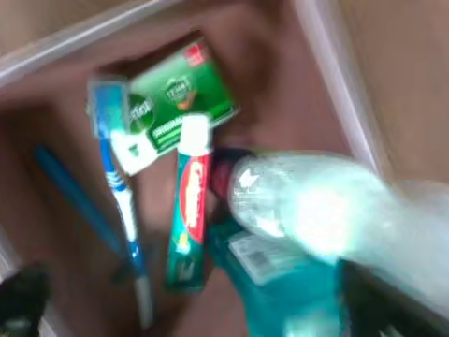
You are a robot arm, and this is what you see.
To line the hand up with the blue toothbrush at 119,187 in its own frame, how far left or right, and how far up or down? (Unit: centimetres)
4.6 cm left, then 2.7 cm down
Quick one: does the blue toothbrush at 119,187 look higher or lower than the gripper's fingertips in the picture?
higher
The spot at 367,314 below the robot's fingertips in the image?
yes
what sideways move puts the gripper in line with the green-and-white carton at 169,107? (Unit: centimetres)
1.2 cm left
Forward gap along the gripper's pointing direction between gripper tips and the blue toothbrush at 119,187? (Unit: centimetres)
10.9 cm
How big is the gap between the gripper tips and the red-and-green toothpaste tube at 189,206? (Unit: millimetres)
115 mm
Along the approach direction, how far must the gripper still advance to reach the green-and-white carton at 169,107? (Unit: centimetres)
13.1 cm
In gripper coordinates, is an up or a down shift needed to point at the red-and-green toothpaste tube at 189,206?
down
